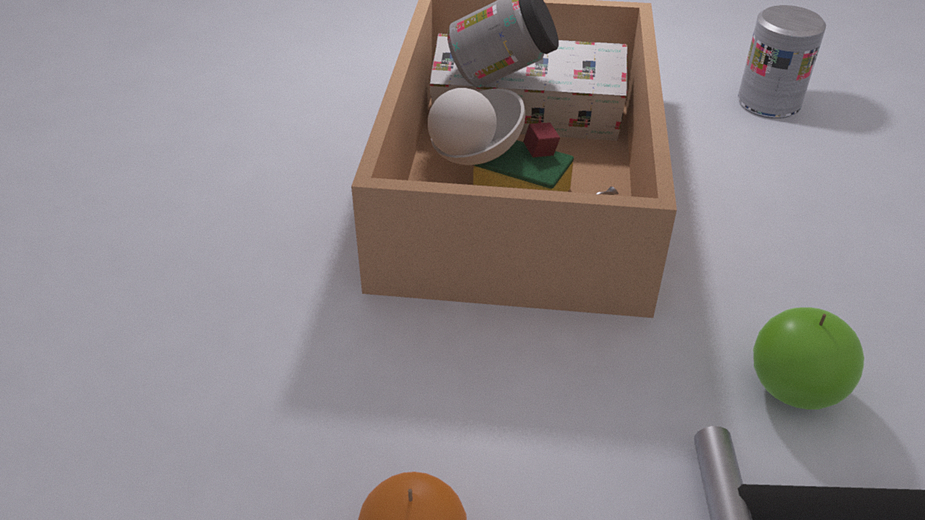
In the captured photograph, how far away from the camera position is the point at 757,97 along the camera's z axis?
979mm

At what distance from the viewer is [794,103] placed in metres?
0.977

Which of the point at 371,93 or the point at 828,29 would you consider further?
the point at 828,29

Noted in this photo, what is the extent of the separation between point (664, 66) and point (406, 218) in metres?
0.535

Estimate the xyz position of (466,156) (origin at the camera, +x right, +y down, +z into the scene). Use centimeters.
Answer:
(0.4, -9.9, 80.6)

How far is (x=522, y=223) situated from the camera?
0.689 metres

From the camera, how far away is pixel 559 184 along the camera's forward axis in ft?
2.745

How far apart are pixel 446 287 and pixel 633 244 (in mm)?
168

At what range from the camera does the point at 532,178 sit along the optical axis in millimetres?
824

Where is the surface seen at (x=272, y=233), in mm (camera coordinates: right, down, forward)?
(-186, -26, 827)

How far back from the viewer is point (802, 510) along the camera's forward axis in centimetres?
57.5

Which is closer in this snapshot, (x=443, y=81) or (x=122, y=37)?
(x=443, y=81)

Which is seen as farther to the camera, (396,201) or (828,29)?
(828,29)

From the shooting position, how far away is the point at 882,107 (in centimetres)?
101.0

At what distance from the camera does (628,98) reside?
98.2 cm

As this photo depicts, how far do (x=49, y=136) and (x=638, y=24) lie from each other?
2.205ft

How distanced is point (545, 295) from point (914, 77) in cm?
64.9
